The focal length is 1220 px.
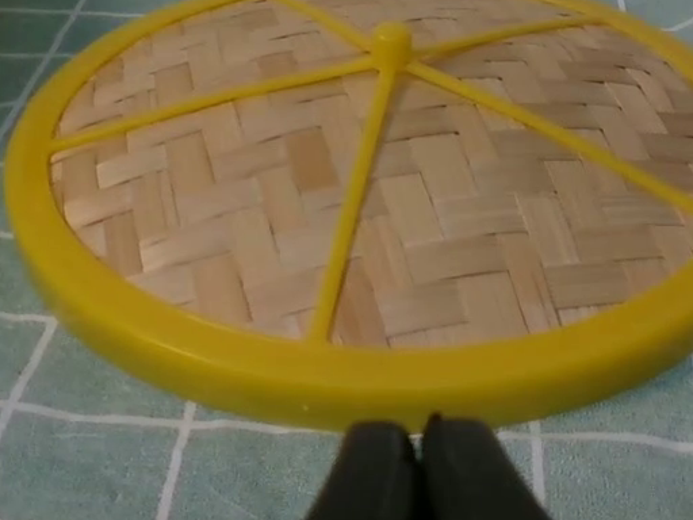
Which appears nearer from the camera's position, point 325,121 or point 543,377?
point 543,377

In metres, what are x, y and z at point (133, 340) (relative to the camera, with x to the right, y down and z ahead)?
(-0.052, 0.020, 0.304)

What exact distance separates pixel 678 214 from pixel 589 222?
0.025m

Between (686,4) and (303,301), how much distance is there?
0.255 meters

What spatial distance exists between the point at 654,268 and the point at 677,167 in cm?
4.6

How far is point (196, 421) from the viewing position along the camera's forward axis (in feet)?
1.003

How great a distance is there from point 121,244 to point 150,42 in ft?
0.372

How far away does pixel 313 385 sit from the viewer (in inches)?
11.25

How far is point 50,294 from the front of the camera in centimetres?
32.6

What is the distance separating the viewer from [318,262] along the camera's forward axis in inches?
12.48

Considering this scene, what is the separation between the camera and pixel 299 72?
0.392 meters

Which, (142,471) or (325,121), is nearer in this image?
(142,471)

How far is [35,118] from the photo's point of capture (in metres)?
0.383

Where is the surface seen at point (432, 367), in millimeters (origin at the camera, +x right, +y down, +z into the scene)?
(20, 25, 288)

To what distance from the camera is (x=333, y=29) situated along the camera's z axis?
1.357 ft

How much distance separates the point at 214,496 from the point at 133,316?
0.050 m

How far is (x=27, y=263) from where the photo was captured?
335 millimetres

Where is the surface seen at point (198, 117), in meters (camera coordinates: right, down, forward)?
(-0.045, -0.044, 0.375)

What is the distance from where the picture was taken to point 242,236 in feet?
1.074

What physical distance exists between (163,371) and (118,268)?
0.033 meters
